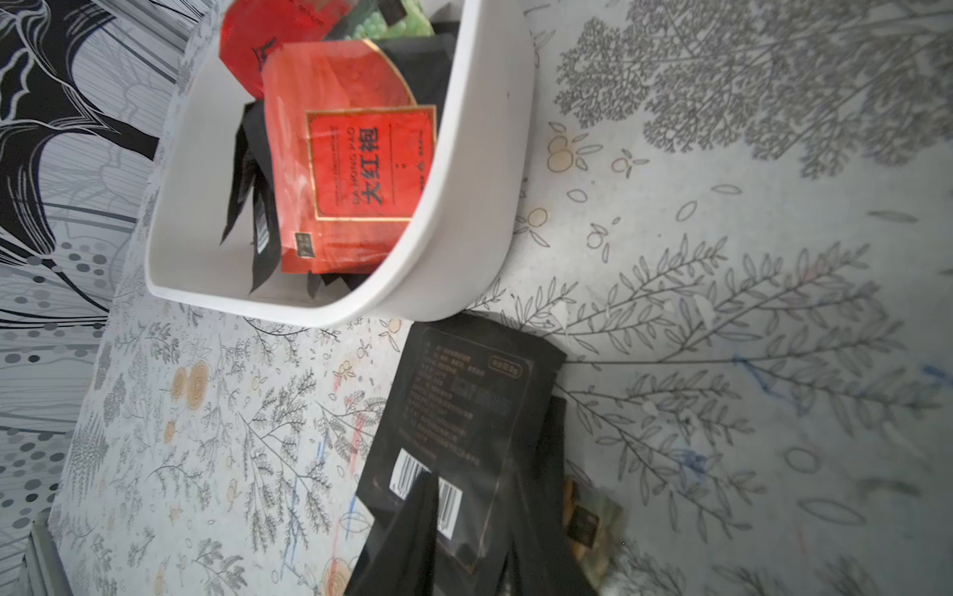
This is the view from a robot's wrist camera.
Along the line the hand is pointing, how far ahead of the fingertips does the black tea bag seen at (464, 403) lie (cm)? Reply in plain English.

Approx. 3.7 centimeters.

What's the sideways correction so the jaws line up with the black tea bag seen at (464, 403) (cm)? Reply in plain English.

0.4 centimeters to the left, approximately.

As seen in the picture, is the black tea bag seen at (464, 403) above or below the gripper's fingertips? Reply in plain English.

The black tea bag seen at (464, 403) appears above the gripper's fingertips in the picture.

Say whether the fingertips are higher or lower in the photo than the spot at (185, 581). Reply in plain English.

In the photo, the fingertips appear higher than the spot at (185, 581).

